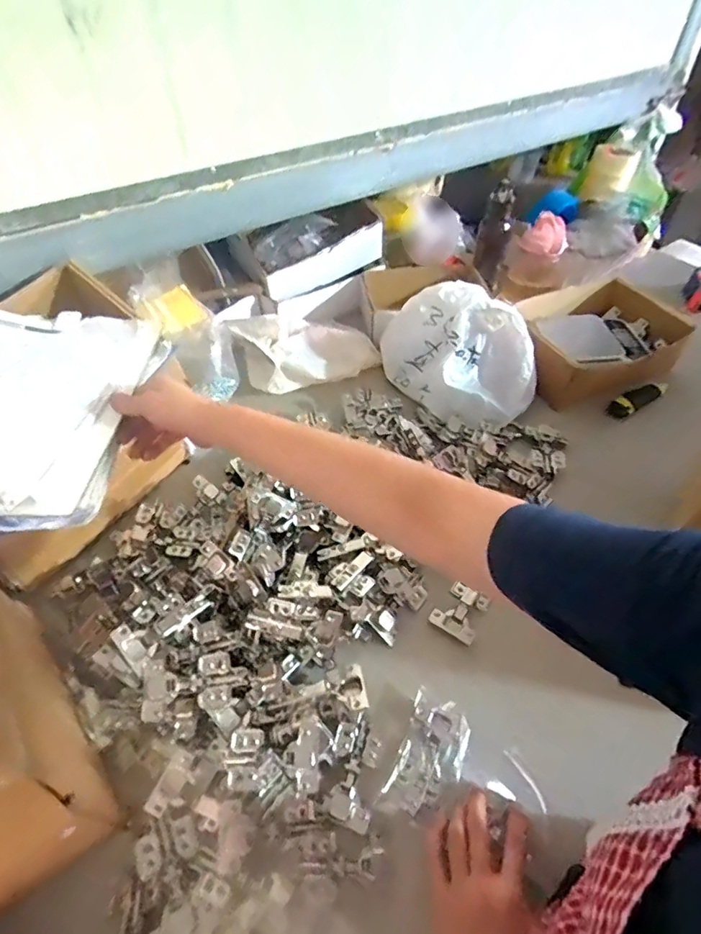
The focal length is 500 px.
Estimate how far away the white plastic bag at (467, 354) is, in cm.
88.8
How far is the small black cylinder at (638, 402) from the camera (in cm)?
95.6
